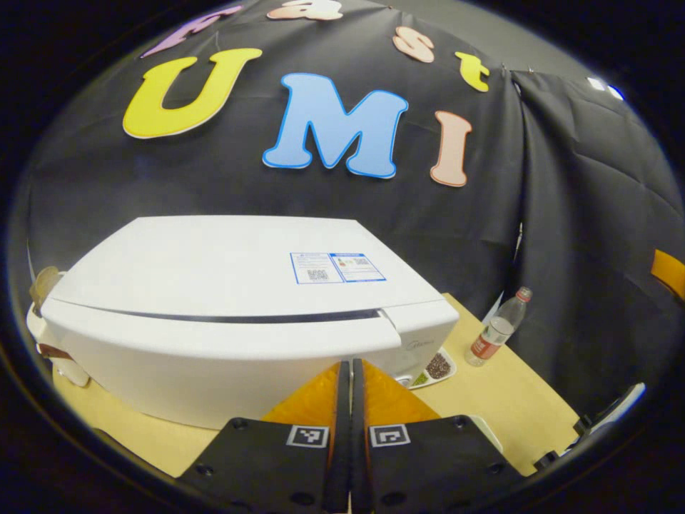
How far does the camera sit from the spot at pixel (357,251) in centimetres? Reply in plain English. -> It's roughly 27.3 cm from the lens.
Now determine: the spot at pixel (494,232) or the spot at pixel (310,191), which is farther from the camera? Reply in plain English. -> I think the spot at pixel (494,232).
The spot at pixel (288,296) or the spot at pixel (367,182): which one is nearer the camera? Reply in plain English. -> Should be the spot at pixel (288,296).
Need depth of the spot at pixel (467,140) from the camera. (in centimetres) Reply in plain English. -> 59.5 cm or so.
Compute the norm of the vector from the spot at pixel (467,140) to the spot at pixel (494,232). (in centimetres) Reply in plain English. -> Roughly 39.1 cm in a straight line.
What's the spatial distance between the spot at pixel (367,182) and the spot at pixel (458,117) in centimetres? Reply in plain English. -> The distance is about 44.9 cm.
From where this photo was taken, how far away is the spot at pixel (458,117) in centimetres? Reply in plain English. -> Depth: 55.0 cm.
